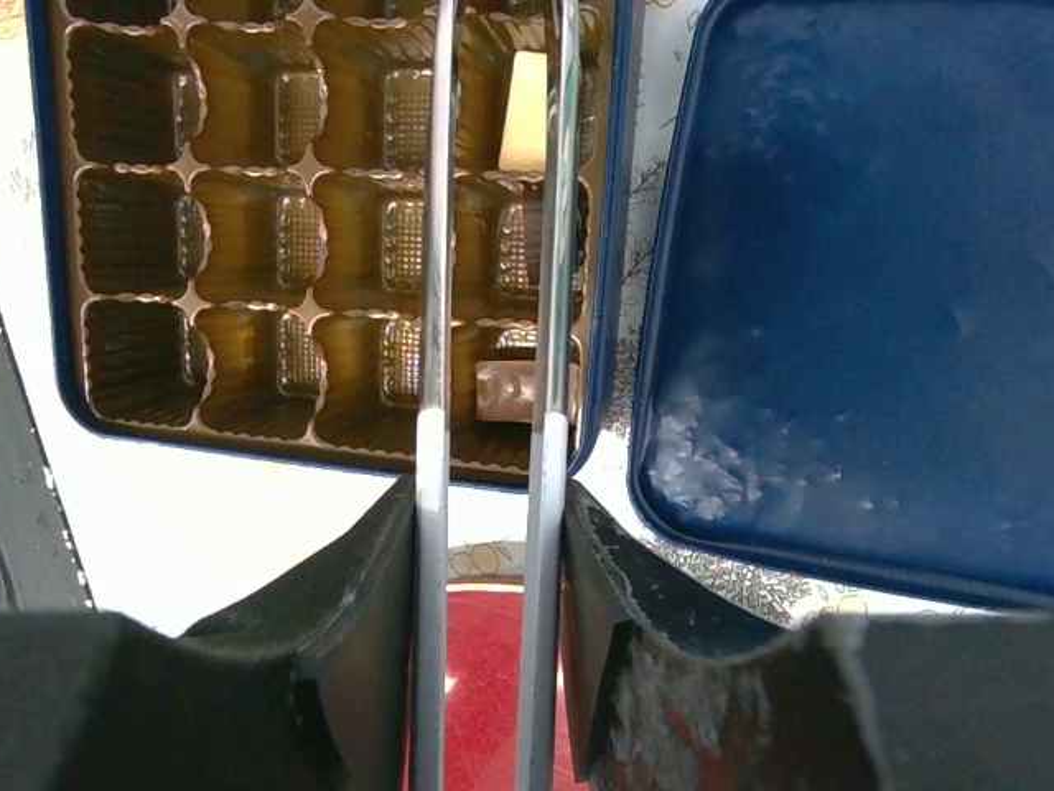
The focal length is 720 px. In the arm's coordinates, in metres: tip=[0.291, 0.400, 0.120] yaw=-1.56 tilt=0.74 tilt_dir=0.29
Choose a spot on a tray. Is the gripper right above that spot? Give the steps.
Tray: at (911, 404)
Going straight down, the gripper lands at: (569, 401)
Error right in the picture ~ 0.111 m
Error up in the picture ~ 0.004 m
Picture right, in the arm's axes = (cos(yaw), sin(yaw)) = (cos(-1.56), sin(-1.56)) = (0.011, -1.000)
Picture up, in the arm's axes = (-sin(yaw), cos(yaw)) = (1.000, 0.011)
Move = error right * picture right + error up * picture up = 0.111 * (0.011, -1.000) + 0.004 * (1.000, 0.011) = (0.005, -0.111) m
Goal = tip + move = (0.291, 0.400) + (0.005, -0.111) = (0.296, 0.289) m
Length of the move = sqrt(0.005**2 + (-0.111)**2) = 0.111 m
Lined up (within 0.02 m)? 0.111 >= 0.02, so no
